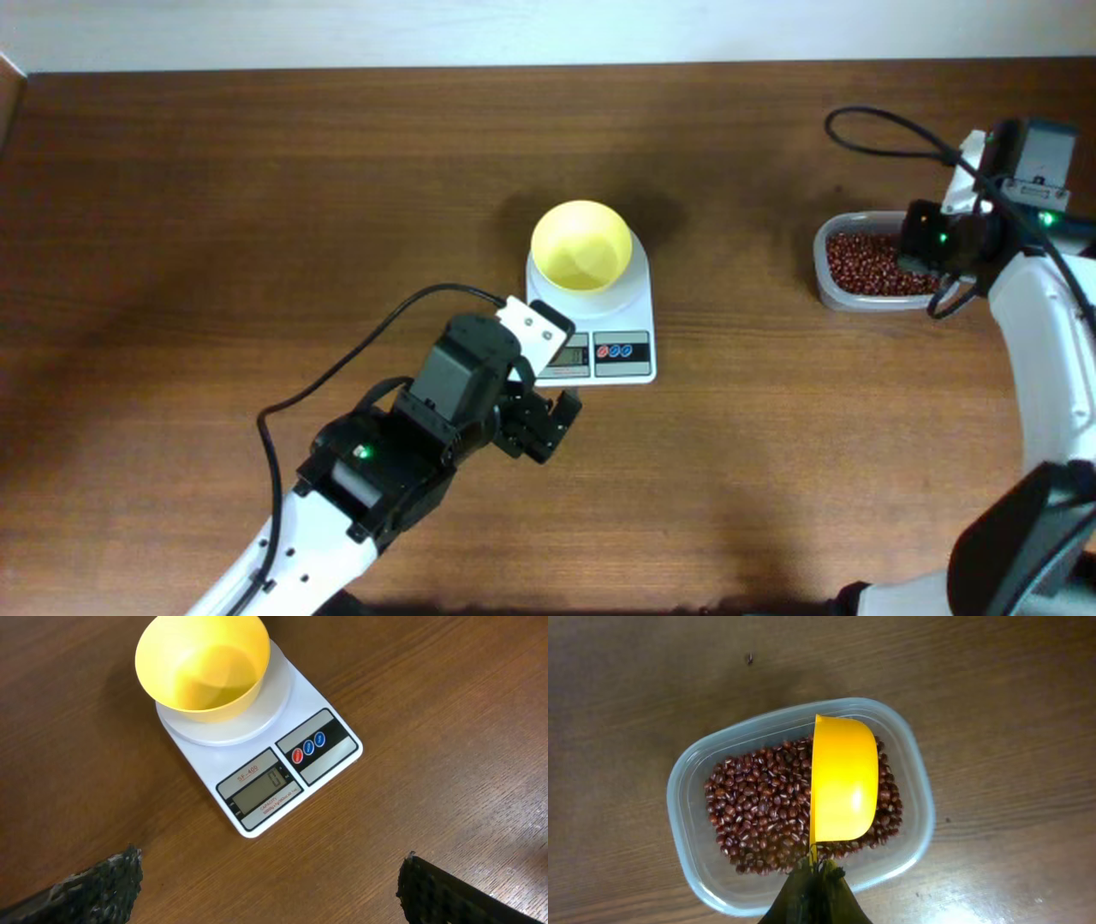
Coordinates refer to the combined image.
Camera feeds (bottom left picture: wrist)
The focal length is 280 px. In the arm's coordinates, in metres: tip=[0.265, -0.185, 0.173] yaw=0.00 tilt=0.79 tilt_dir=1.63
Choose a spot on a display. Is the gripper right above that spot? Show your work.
Display: pixel (260, 786)
Where the gripper would land: (283, 866)
Error right in the picture ≈ -0.022 m
Error up in the picture ≈ 0.075 m
Picture right, in the arm's axes = (cos(yaw), sin(yaw)) = (cos(0.00), sin(0.00)) = (1.000, 0.000)
Picture up, in the arm's axes = (-sin(yaw), cos(yaw)) = (0.000, 1.000)
Move = error right × picture right + error up × picture up = -0.022 × (1.000, 0.000) + 0.075 × (0.000, 1.000) = (-0.022, 0.075) m
New position = tip + move = (0.265, -0.185) + (-0.022, 0.075) = (0.243, -0.110) m
Length of the move = √((-0.022)² + 0.075²) = 0.078 m
Lined up (within 0.02 m)? 0.078 ≥ 0.02, so no
